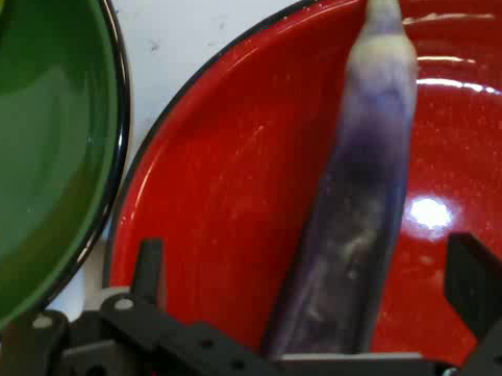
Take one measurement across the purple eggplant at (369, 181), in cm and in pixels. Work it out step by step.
Real span ≈ 2.9 cm
Opposite edges: (325, 168), (406, 192)
Span in the image = √((406 - 325)² + (192 - 168)²) = 84 px
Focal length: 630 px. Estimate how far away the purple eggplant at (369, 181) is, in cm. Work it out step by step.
Distance = focal length · real span / span in the image = 630 · 2.9 / 84 = 21.8 cm
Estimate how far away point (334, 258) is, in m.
0.226
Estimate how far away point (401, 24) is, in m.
0.228
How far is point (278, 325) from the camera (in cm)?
23.7
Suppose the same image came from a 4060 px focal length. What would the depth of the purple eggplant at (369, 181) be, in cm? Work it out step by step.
Distance = focal length · real span / span in the image = 4060 · 2.9 / 84 = 140.2 cm
